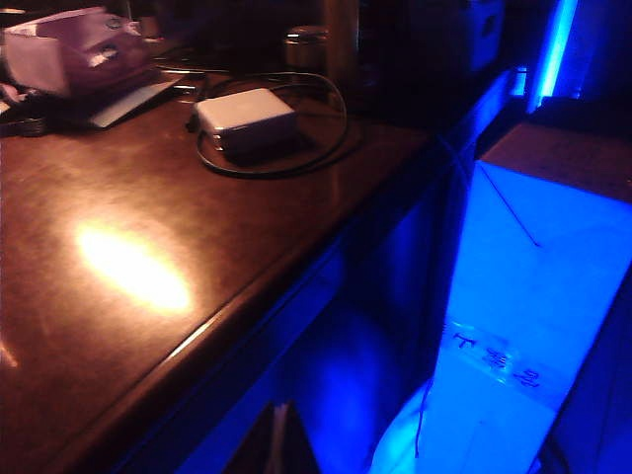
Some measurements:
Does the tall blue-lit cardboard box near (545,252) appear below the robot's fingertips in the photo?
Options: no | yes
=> no
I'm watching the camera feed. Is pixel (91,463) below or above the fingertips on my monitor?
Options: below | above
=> below
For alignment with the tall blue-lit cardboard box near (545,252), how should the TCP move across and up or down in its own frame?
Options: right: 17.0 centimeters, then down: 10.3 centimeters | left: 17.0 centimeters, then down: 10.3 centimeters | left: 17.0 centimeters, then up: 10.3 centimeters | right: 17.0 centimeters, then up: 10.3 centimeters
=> right: 17.0 centimeters, then down: 10.3 centimeters
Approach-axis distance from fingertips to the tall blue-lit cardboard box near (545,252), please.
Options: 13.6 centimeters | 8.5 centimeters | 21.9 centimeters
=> 21.9 centimeters
